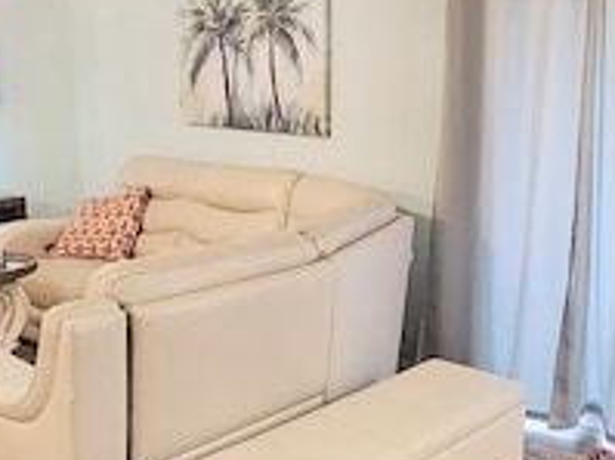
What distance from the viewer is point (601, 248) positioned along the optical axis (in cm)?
314

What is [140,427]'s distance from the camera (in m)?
2.38

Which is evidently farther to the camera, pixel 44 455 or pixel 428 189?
pixel 428 189

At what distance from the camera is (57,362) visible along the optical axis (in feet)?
7.22

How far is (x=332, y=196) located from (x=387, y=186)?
11.4 inches

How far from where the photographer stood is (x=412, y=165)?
395 cm

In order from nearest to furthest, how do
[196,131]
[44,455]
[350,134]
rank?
1. [44,455]
2. [350,134]
3. [196,131]

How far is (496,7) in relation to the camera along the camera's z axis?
331cm

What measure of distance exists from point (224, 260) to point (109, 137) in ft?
11.6

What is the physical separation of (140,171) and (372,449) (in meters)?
3.06

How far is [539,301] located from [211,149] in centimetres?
242

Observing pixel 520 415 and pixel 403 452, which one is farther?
pixel 520 415

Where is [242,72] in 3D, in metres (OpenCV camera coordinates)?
(-0.30, -0.86, 4.75)

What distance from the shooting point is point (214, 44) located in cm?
489

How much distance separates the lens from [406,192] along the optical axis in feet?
13.1

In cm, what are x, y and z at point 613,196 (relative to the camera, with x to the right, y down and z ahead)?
(122, -14, 308)

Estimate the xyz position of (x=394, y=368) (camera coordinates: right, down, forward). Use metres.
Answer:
(0.39, 0.59, 3.42)

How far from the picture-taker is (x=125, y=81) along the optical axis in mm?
5651

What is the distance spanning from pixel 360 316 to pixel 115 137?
125 inches

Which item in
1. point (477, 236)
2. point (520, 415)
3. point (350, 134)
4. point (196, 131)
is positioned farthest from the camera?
point (196, 131)

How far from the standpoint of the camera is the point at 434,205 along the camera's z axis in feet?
12.3

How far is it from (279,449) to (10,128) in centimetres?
401
